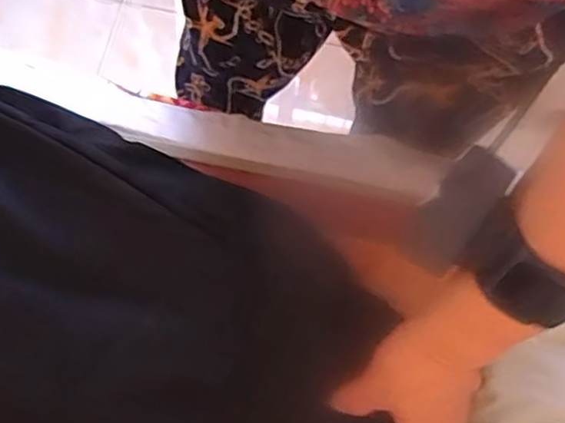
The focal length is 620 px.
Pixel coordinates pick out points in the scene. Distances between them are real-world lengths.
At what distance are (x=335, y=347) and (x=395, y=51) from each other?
0.800ft

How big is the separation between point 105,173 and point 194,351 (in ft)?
0.500

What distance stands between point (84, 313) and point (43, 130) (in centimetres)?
13.9

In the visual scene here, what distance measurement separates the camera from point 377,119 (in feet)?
2.049

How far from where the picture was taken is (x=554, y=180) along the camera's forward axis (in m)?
0.312

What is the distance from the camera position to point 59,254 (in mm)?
452

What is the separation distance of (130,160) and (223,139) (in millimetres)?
124

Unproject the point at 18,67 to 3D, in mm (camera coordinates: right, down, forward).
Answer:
(-501, -264, 1188)

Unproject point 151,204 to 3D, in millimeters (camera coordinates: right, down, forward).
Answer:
(-102, -2, 472)

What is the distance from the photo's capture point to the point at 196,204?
19.07 inches

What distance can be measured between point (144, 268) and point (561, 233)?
0.294m

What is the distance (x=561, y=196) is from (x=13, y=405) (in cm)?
37.9

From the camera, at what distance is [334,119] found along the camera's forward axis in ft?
4.243

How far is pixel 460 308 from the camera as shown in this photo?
34.4 centimetres

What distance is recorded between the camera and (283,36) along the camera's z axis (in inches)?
24.70

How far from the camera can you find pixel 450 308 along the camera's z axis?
0.349 metres

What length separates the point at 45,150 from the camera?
1.498 feet

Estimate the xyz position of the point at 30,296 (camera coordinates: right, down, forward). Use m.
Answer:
(-0.187, 0.065, 0.443)
